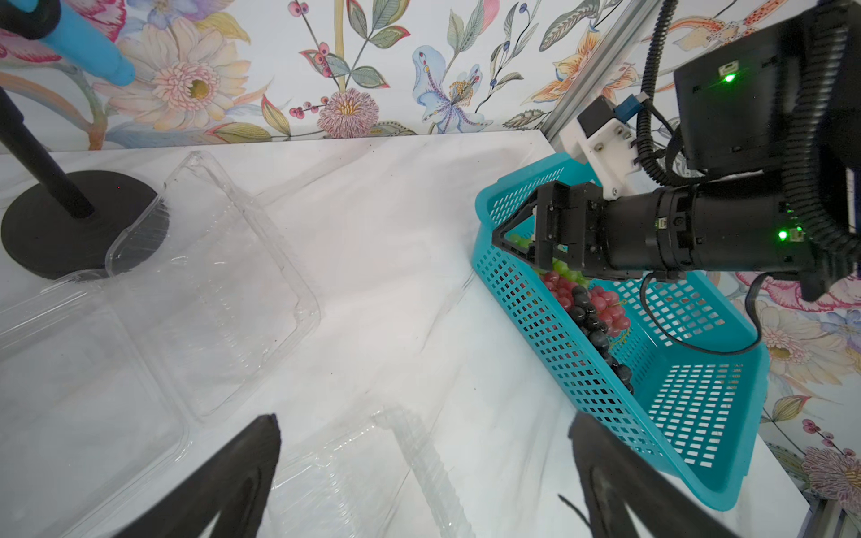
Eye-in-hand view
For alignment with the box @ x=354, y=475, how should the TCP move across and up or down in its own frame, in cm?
left: 6.4 centimetres, down: 19.0 centimetres
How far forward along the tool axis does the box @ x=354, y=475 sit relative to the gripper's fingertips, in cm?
9.6 centimetres
